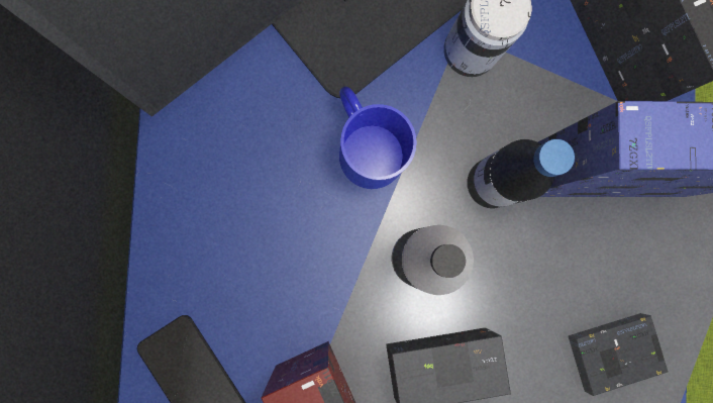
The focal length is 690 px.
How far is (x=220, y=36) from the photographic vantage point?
0.596 meters

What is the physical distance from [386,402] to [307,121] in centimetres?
33.7

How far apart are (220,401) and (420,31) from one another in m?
0.481

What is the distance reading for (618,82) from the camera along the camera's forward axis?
2.612ft

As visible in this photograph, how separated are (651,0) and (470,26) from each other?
0.179 metres

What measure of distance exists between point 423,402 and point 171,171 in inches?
15.03

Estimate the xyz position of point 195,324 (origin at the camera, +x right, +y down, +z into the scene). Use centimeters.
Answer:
(-18.2, 13.9, 77.8)

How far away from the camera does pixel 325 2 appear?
802 mm

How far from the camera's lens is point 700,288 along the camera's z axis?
806 millimetres

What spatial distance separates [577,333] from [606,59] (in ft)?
1.062

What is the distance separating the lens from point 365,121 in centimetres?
76.6

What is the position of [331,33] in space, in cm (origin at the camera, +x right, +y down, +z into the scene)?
(-2.9, -19.4, 80.0)

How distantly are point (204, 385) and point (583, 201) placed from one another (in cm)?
48.7

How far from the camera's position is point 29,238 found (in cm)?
59.4

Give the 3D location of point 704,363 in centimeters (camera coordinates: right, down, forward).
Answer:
(90.6, 42.1, 175.6)

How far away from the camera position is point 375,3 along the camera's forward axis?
2.639 ft

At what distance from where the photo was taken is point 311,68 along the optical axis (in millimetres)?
796

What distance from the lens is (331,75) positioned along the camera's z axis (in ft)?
2.613
